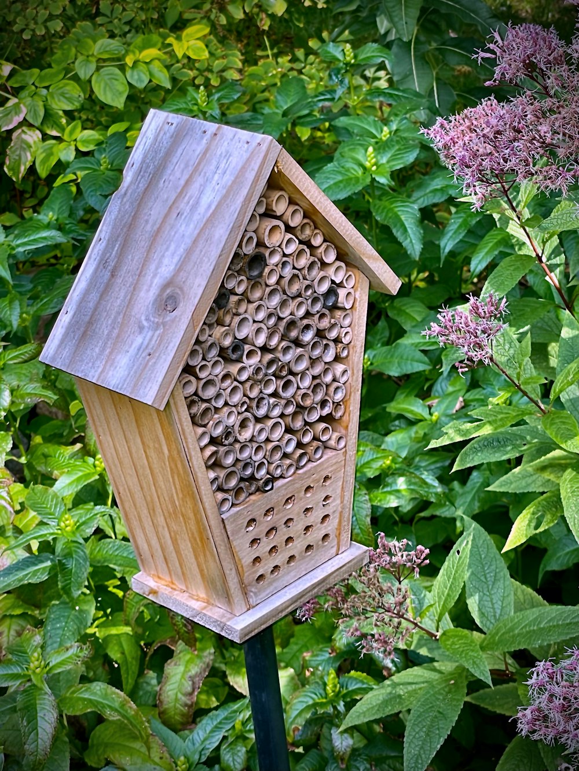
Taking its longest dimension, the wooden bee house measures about 272 mm.
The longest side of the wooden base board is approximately 129 mm.
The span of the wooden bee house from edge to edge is 166 mm.
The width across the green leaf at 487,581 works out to 28 mm.
